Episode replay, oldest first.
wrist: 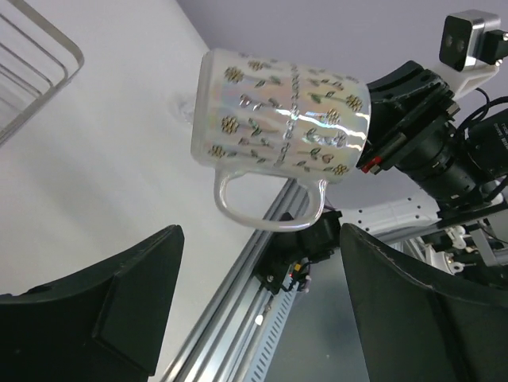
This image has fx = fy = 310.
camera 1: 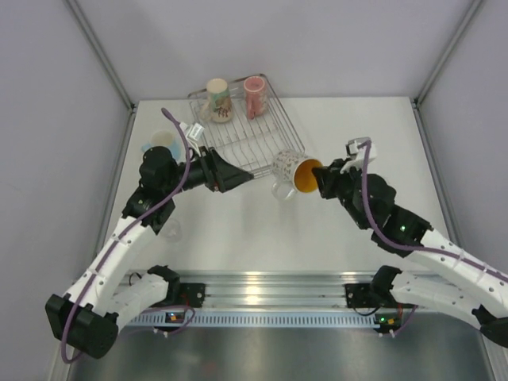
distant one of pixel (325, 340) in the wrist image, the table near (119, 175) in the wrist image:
pixel (325, 340) in the wrist image
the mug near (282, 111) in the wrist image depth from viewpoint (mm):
204
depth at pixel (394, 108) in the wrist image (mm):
270
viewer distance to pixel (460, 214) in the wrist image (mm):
373
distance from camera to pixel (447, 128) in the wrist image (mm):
295
